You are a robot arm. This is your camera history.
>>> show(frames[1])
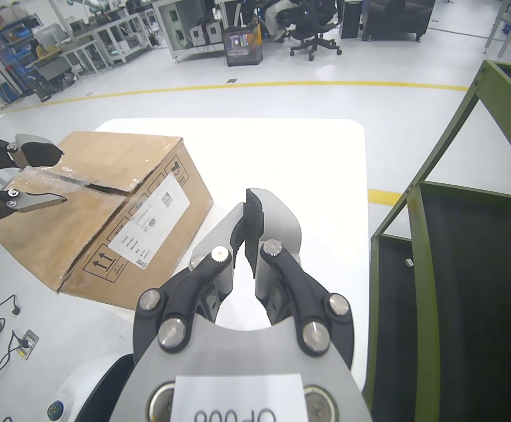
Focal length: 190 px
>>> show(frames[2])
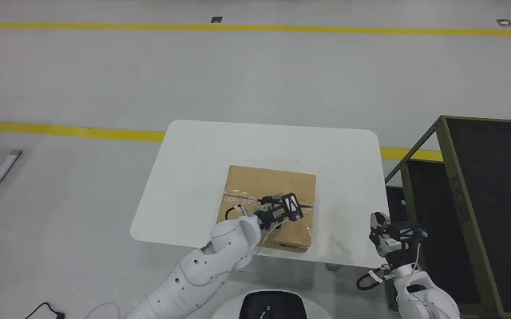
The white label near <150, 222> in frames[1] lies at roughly 0.276 m from the camera.
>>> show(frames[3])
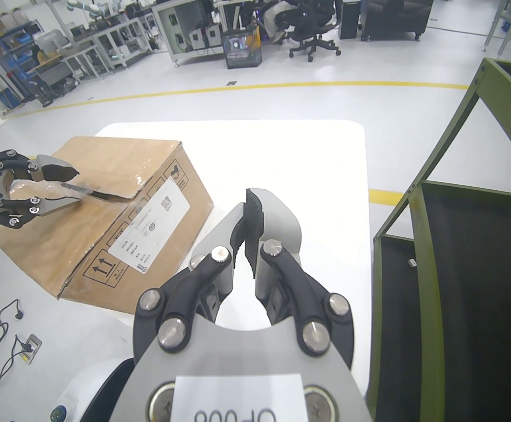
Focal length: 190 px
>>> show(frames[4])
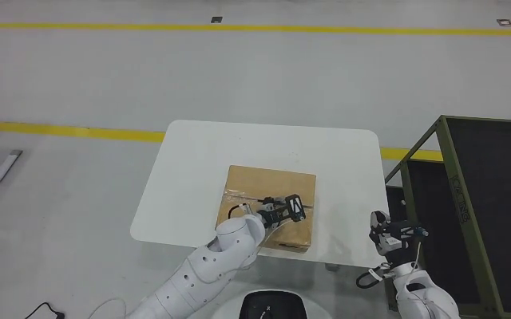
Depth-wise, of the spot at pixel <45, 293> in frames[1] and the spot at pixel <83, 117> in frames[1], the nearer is the spot at pixel <45, 293> in frames[1].
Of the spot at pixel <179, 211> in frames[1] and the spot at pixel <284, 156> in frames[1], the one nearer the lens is the spot at pixel <179, 211> in frames[1].
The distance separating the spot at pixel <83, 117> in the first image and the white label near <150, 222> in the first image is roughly 3.268 m.
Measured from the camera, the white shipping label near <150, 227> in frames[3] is 0.276 m away.
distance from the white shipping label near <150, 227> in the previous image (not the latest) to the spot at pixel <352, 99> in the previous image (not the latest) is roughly 2.017 m
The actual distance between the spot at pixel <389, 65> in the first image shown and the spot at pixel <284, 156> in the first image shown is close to 2.524 m.
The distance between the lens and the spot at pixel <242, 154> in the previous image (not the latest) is 0.497 m.
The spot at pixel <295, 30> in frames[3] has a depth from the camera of 2.416 m.
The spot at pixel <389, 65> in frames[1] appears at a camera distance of 1.903 m.
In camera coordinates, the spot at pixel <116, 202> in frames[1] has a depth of 0.235 m.
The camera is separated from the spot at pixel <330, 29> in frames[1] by 2.116 m.
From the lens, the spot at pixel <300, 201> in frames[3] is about 0.377 m away.
